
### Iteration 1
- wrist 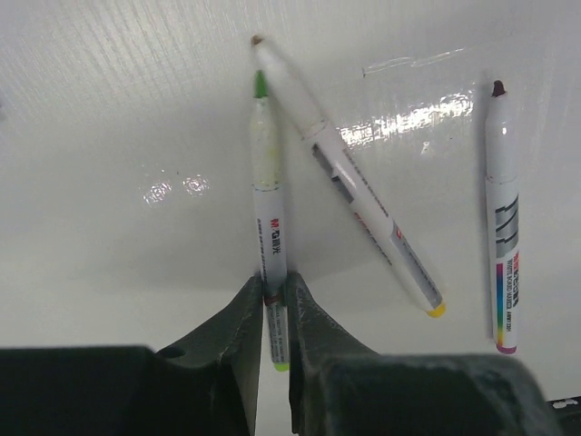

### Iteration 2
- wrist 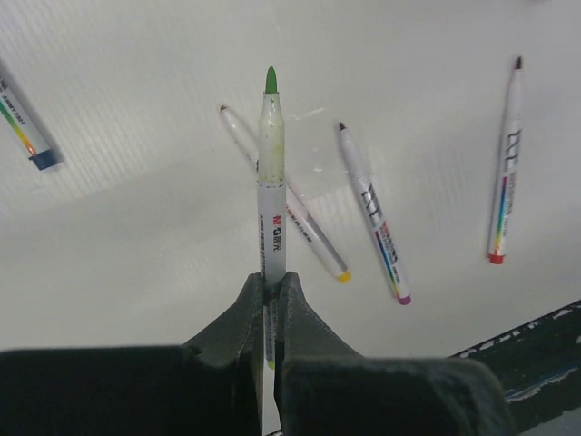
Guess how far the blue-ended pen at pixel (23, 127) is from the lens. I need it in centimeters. Approximately 16.6 centimetres.
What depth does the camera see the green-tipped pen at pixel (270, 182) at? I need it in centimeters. Approximately 11.5 centimetres.
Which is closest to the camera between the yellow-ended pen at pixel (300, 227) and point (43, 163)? That would be point (43, 163).
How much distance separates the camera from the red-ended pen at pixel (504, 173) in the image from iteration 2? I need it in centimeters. It's 22.9 centimetres away.
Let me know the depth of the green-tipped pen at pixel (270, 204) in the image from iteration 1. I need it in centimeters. Around 11.9 centimetres.
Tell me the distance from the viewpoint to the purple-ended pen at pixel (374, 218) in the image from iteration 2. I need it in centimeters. It's about 21.9 centimetres away.
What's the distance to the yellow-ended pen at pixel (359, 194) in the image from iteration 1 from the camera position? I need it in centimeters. Roughly 12.4 centimetres.
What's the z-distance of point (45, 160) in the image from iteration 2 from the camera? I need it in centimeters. It's roughly 17.3 centimetres from the lens.
